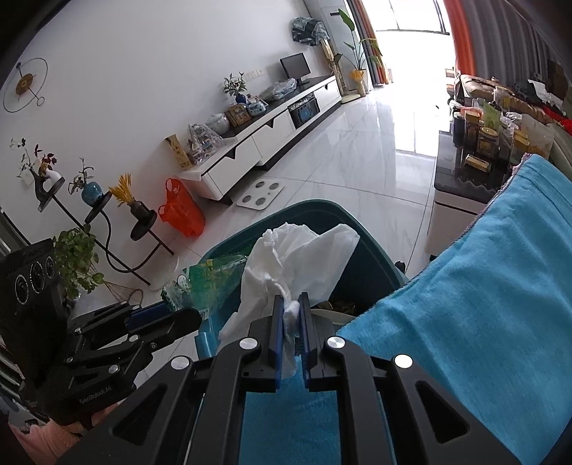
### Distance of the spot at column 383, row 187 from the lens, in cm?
The depth is 118.7 cm.

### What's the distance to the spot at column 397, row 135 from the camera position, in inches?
That's 59.2 in.

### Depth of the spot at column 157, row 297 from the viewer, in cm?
Approximately 126.9 cm.

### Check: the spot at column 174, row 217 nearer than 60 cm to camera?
no

